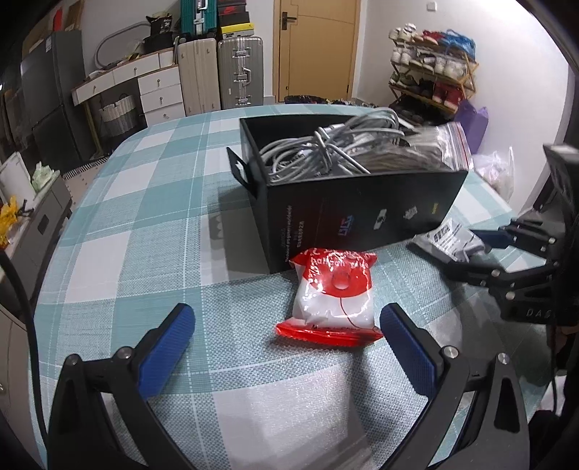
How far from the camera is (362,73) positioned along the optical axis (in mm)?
1898

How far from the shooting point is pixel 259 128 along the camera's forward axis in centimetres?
18.6

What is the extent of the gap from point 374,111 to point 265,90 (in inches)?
91.37

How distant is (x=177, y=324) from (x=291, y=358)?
0.220 feet

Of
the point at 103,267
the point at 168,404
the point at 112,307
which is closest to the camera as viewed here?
the point at 168,404

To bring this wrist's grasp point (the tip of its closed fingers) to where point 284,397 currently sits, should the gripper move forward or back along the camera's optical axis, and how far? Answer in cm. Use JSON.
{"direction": "back", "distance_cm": 2.9}

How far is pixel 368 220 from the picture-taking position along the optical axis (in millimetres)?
145

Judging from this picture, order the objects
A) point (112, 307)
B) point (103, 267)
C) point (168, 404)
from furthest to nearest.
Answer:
point (103, 267) → point (112, 307) → point (168, 404)

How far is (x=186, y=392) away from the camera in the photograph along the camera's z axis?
0.321 ft

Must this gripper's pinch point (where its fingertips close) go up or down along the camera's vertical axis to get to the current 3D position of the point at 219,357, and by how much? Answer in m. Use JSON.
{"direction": "down", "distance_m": 0.035}

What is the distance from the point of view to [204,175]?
0.244 meters

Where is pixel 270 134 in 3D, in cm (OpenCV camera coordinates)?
(-1.7, -10.0, 19.3)

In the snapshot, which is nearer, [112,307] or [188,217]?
[112,307]

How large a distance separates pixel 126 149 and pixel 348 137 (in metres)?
0.420

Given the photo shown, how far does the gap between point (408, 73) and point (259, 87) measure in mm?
1230

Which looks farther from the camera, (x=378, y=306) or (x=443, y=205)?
(x=443, y=205)

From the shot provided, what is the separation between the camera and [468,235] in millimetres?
169

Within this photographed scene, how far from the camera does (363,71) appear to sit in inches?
73.31

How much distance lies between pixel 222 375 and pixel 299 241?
0.095 meters

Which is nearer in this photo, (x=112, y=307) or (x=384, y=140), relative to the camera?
(x=112, y=307)

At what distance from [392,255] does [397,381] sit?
0.335 feet

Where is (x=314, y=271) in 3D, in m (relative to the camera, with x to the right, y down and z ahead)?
(0.016, 0.018, 0.131)

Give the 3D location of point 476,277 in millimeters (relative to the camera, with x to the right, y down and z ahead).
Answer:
(146, 29, 125)

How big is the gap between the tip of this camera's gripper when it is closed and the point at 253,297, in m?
0.028

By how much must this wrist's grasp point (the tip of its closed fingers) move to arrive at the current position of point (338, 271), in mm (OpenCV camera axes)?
(31, -16, 2)

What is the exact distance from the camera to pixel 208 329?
0.127m

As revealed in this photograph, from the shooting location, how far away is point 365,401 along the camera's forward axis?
9.9 centimetres
